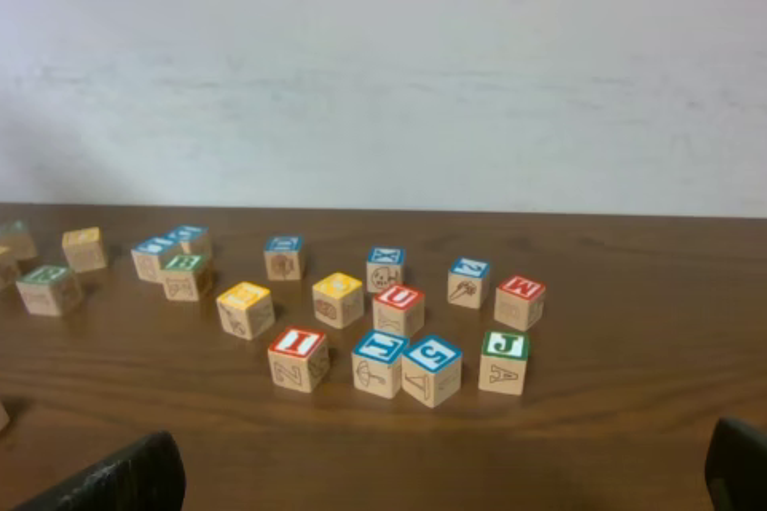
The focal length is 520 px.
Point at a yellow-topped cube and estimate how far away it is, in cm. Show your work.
Position in the image: (337, 293)
Opposite edges: (338, 273), (338, 328)
Size in the image = 328 - 273 = 55 px
True size ≈ 4.3 cm
Depth = focal length · true size / size in the image = 520 · 4.3 / 55 = 40.7 cm
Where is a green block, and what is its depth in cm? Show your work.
Position in the image: (507, 345)
Opposite edges: (484, 343), (528, 347)
Size in the image = √((528 - 484)² + (347 - 343)²) = 44 px
True size ≈ 2.9 cm
Depth = focal length · true size / size in the image = 520 · 2.9 / 44 = 34.3 cm
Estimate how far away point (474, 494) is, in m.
0.282
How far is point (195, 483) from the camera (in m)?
0.285
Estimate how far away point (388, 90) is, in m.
0.555
